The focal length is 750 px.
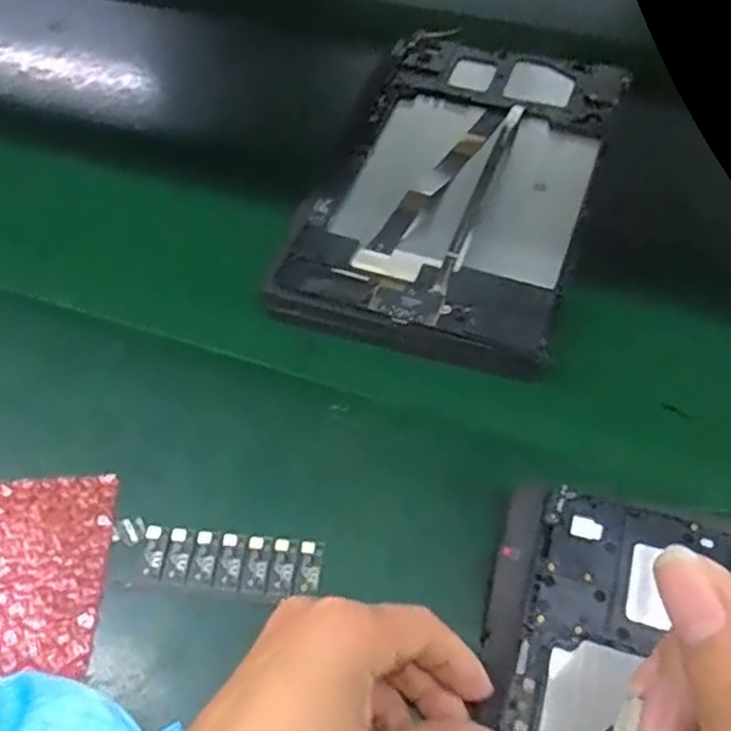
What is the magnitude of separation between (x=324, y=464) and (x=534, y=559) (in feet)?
0.350

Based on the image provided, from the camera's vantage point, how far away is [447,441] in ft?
1.171

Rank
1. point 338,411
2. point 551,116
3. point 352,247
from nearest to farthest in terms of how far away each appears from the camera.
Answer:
point 338,411 < point 352,247 < point 551,116

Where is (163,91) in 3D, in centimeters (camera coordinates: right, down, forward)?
(-17.3, -23.5, 64.7)

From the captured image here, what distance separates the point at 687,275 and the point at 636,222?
1.68 inches

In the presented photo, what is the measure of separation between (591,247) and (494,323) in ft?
0.261

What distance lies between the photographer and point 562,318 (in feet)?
1.268

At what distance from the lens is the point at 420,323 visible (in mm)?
383

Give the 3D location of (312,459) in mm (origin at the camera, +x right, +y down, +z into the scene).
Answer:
(-25, 45, 361)

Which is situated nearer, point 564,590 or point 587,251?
point 564,590

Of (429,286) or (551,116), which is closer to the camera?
(429,286)

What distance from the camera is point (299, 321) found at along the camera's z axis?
15.87 inches

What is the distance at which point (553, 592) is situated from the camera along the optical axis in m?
0.300

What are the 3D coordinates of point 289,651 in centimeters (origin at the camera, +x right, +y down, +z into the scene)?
(-2.4, 9.0, 23.8)

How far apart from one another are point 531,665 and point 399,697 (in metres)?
0.052

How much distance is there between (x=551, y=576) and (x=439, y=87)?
330 millimetres

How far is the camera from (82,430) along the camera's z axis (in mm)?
389

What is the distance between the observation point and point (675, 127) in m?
0.497

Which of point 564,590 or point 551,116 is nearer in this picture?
point 564,590

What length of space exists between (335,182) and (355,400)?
0.149 m

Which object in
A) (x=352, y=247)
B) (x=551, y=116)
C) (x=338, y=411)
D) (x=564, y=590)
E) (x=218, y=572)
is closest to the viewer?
(x=564, y=590)

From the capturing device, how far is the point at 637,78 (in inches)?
19.28

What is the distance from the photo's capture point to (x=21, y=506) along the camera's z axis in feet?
1.164
